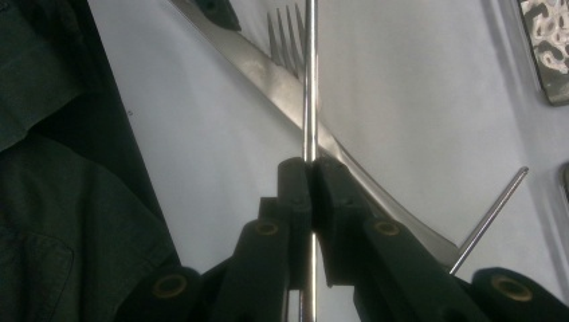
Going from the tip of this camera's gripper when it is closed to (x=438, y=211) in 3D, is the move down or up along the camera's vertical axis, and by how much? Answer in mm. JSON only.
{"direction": "down", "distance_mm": 26}

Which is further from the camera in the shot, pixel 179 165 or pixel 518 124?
pixel 518 124

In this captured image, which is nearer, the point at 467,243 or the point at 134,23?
the point at 134,23

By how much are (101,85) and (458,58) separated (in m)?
0.251

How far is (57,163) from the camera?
19.4 cm

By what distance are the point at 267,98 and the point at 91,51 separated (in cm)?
14.8

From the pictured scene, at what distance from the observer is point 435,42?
189 mm

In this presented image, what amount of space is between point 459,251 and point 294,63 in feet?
0.532

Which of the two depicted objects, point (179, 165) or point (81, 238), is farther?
point (81, 238)

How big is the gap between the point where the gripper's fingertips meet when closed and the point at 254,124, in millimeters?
73

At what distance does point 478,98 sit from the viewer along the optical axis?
7.58 inches

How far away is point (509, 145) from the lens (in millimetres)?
195

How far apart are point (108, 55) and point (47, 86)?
0.050m

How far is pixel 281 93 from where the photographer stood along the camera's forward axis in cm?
16.9

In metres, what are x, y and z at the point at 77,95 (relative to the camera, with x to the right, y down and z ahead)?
(-0.133, -0.042, 0.186)

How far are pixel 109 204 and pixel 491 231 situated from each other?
26.3 cm

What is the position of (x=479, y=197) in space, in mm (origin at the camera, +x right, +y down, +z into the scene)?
(130, 25, 193)

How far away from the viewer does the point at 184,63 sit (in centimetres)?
16.9

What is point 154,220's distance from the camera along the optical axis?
8.20 inches

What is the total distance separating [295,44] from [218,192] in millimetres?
100

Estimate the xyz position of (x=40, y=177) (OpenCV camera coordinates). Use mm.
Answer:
(-160, 11, 191)

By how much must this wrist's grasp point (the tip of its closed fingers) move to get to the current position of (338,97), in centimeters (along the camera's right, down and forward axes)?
(2.5, -4.6, 6.8)

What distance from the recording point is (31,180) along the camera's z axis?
0.616 ft

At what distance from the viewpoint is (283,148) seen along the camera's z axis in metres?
0.176

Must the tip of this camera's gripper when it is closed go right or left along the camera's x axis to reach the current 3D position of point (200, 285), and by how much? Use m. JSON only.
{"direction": "left", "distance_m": 0.024}
